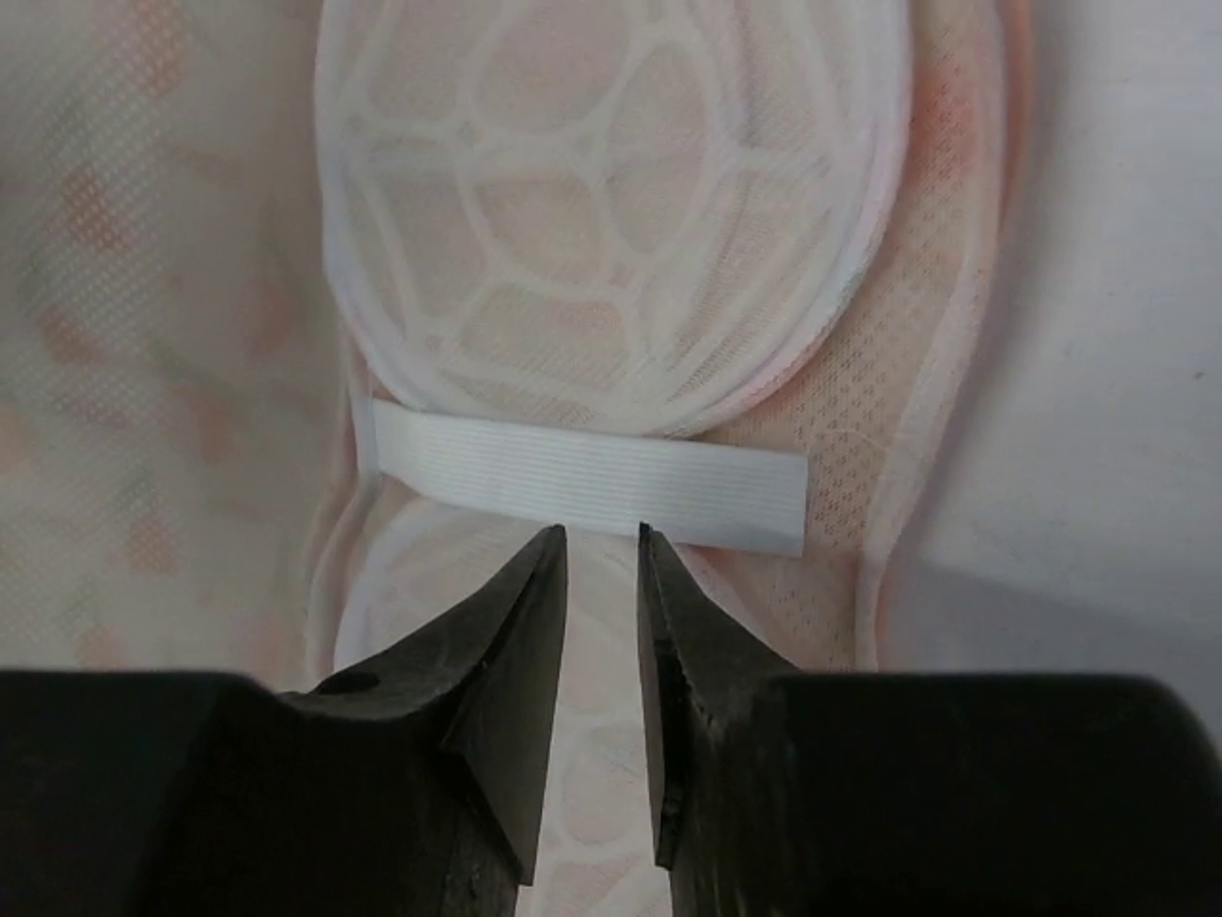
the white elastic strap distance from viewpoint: 17.7 centimetres
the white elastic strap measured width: 2.3 centimetres
